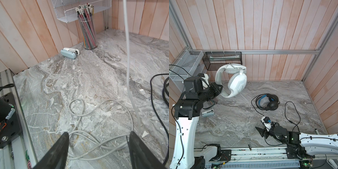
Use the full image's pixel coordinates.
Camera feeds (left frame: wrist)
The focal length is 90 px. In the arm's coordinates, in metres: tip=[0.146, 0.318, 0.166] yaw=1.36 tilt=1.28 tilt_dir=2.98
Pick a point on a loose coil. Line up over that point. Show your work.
Loose coil: at (100, 144)
Going straight down, the gripper lands at: (107, 163)
Gap right in the image ~ -0.015 m
Gap up in the image ~ 0.034 m
Image right, in the arm's axes = (cos(yaw), sin(yaw)) = (cos(1.36), sin(1.36)) = (0.209, 0.978)
Image up, in the arm's axes = (-sin(yaw), cos(yaw)) = (-0.978, 0.209)
Move = gap right * image right + gap up * image up = -0.015 * (0.209, 0.978) + 0.034 * (-0.978, 0.209) = (-0.036, -0.008) m
Goal = tip + move = (0.146, 0.318) + (-0.036, -0.008) = (0.110, 0.310) m
Distance to move = sqrt((-0.036)**2 + (-0.008)**2) = 0.037 m
Lined up to begin with (within 0.02 m)? 0.037 >= 0.02, so no
